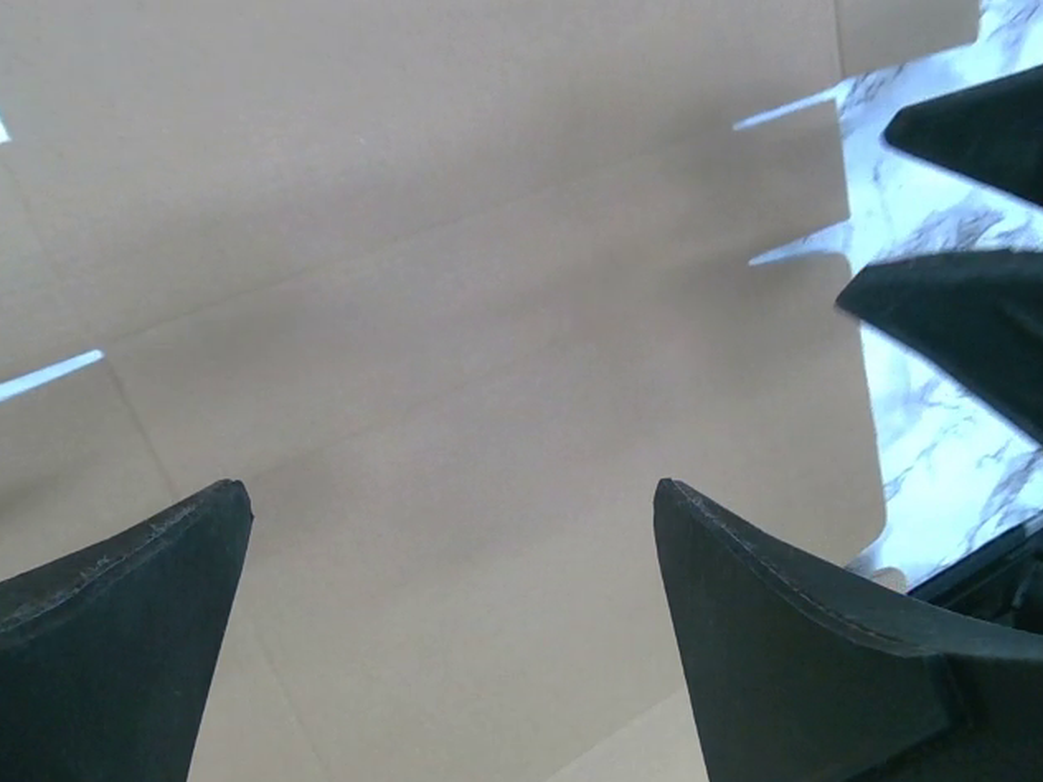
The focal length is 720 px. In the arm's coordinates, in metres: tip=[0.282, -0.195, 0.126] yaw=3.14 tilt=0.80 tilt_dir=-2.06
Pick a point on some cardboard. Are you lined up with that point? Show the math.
Cardboard: pixel (391, 218)
Where the gripper would land if lowered straight down: (320, 406)
Error right in the image ≈ 0.026 m
Error up in the image ≈ 0.063 m
Image right, in the arm's axes = (cos(yaw), sin(yaw)) = (cos(3.14), sin(3.14)) = (-1.000, 0.002)
Image up, in the arm's axes = (-sin(yaw), cos(yaw)) = (-0.002, -1.000)
Move = error right × image right + error up × image up = 0.026 × (-1.000, 0.002) + 0.063 × (-0.002, -1.000) = (-0.026, -0.063) m
New position = tip + move = (0.282, -0.195) + (-0.026, -0.063) = (0.256, -0.258) m
Length of the move = √((-0.026)² + (-0.063)²) = 0.068 m
Lined up (within 0.02 m)? 0.068 ≥ 0.02, so no
